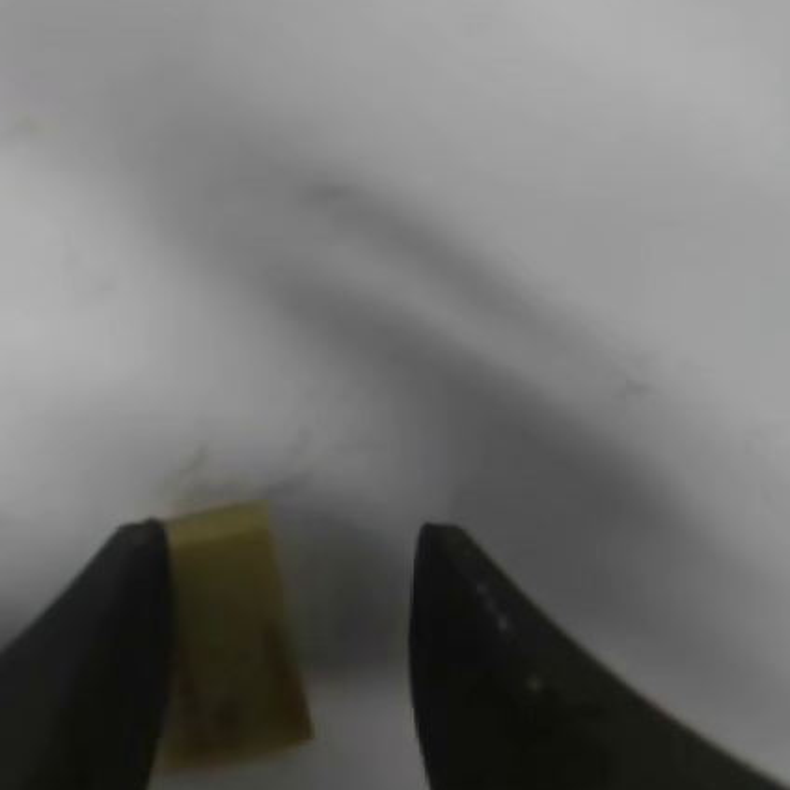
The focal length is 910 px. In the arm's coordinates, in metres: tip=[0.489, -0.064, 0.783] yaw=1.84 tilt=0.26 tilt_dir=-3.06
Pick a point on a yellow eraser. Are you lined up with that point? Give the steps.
Yellow eraser: pixel (230, 630)
Spot straight below the gripper: (283, 574)
Error right in the picture ≈ -0.007 m
Error up in the picture ≈ -0.007 m
Picture right, in the arm's axes = (cos(yaw), sin(yaw)) = (cos(1.84), sin(1.84)) = (-0.266, 0.964)
Picture up, in the arm's axes = (-sin(yaw), cos(yaw)) = (-0.964, -0.266)
Move = error right × picture right + error up × picture up = -0.007 × (-0.266, 0.964) + (-0.007) × (-0.964, -0.266) = (0.009, -0.005) m
Goal = tip + move = (0.489, -0.064) + (0.009, -0.005) = (0.498, -0.069) m
Length of the move = √(0.009² + (-0.005)²) = 0.010 m
Lined up (within 0.02 m)? 0.010 < 0.02, so yes
